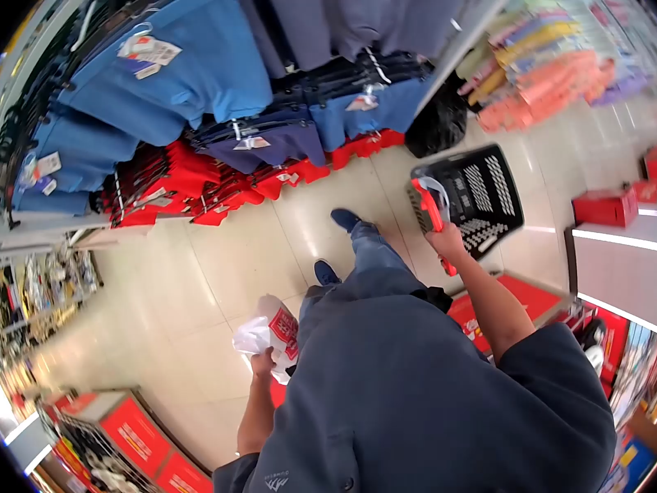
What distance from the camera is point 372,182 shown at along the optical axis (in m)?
1.347

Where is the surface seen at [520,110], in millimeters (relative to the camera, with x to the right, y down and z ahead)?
(678, -486, 607)

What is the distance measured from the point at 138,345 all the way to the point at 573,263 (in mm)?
3551

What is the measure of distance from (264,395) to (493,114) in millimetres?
1159

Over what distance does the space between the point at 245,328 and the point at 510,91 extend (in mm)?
1227

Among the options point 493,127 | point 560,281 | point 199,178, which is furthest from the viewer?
point 560,281

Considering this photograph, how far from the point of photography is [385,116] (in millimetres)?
690

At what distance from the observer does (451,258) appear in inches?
19.06

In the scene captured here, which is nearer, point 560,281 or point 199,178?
point 199,178

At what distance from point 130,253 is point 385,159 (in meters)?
1.860

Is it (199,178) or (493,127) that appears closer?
(199,178)

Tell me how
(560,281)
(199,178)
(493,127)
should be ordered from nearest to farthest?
1. (199,178)
2. (493,127)
3. (560,281)

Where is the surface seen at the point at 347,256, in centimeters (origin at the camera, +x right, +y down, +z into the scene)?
(10.0, 5.3, 130.3)

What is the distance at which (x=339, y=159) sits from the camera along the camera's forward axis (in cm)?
105.1

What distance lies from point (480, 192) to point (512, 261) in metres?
0.887

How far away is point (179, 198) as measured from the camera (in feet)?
2.350

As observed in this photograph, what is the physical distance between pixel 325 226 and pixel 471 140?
102.4 centimetres

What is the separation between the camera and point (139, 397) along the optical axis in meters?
1.490

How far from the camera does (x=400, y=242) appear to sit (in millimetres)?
1382

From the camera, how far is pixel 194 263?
4.812 ft

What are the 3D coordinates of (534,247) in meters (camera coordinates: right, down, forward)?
(1.550, 0.008, 1.439)

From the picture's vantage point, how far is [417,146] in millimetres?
1217
